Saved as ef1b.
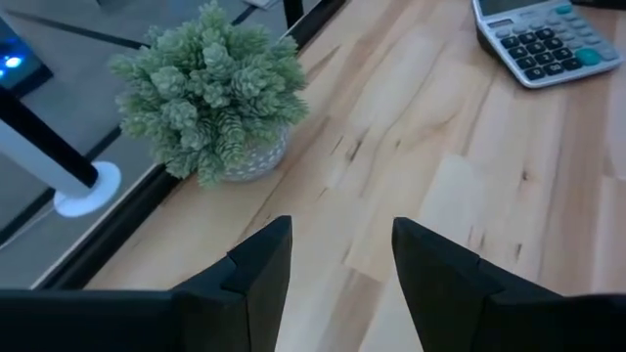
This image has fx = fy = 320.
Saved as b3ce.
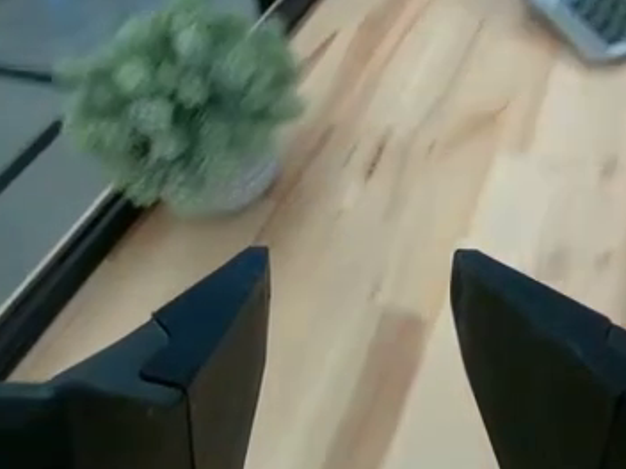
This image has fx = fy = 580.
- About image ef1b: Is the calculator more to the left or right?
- right
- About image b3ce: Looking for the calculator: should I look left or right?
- right
